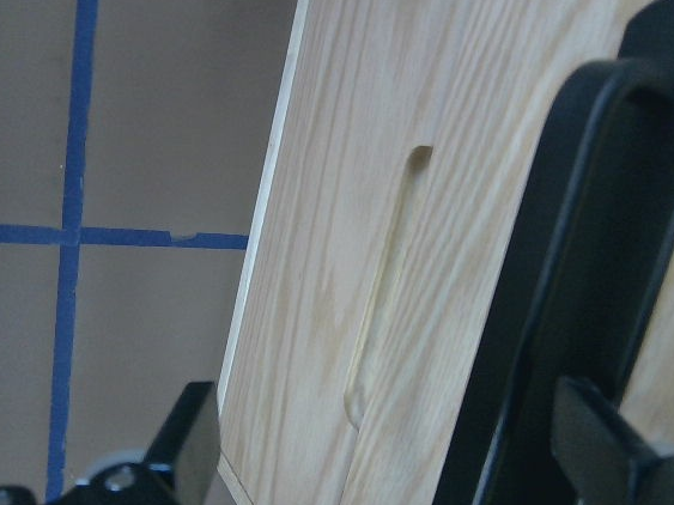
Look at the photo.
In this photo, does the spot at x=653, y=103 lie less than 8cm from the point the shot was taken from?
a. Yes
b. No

b. No

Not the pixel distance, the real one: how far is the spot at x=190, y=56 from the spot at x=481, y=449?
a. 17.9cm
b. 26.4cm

b. 26.4cm

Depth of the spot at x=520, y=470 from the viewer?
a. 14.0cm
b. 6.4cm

a. 14.0cm

